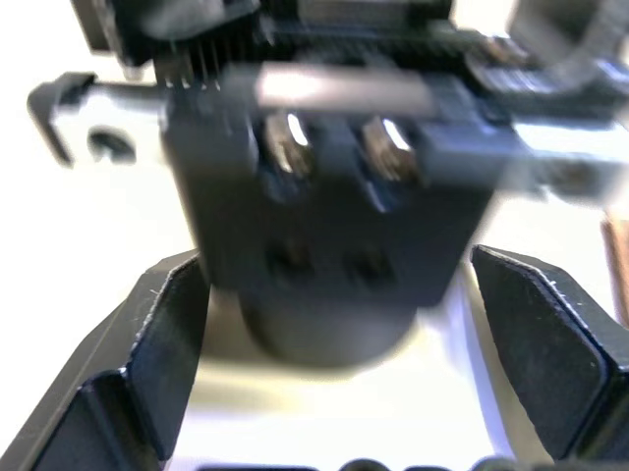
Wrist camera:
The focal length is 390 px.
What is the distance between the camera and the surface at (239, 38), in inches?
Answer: 2.3 inches or so.
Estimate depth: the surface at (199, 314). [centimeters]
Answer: The depth is 8.7 centimeters.
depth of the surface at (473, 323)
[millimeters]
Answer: 100 millimeters from the camera.
